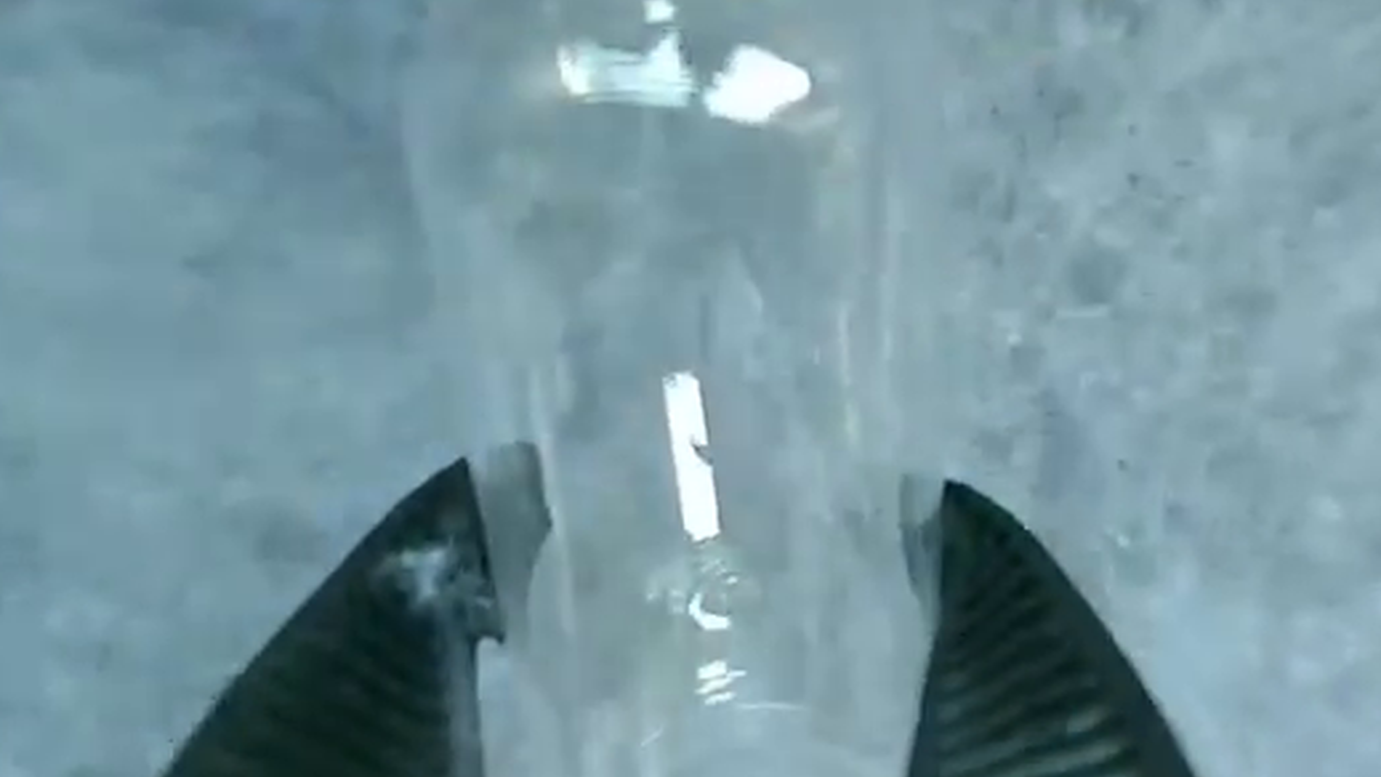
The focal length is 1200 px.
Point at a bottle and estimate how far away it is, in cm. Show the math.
Pixel: (663, 99)
Edges: (437, 277), (921, 270)
Span in the image = √((921 - 437)² + (277 - 270)²) = 484 px
True span ≈ 6.1 cm
Distance = focal length × true span / span in the image = 1200 × 6.1 / 484 = 15.1 cm
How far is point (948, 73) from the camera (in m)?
0.145
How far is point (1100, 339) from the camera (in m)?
0.157
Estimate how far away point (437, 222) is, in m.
0.150
